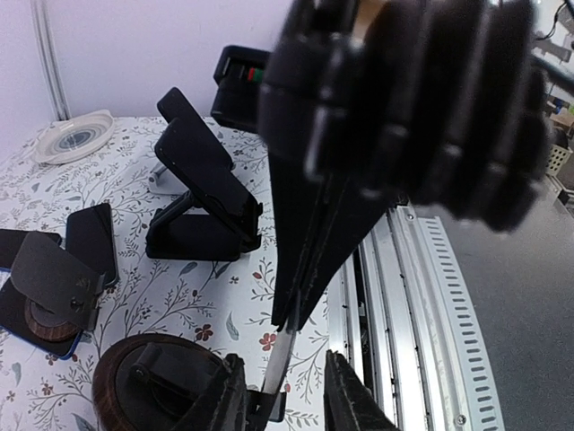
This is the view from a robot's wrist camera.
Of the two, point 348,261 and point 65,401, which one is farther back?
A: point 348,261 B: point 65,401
A: point 348,261

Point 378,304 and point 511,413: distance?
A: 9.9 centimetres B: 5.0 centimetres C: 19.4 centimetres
C: 19.4 centimetres

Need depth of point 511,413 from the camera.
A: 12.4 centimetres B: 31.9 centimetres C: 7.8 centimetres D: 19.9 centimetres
D: 19.9 centimetres

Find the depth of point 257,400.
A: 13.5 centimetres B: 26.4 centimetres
A: 13.5 centimetres

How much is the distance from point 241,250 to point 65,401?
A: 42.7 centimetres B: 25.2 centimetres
B: 25.2 centimetres

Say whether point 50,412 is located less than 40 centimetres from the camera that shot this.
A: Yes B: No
A: Yes

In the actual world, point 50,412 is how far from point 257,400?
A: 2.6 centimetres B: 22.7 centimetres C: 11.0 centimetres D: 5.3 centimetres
B: 22.7 centimetres

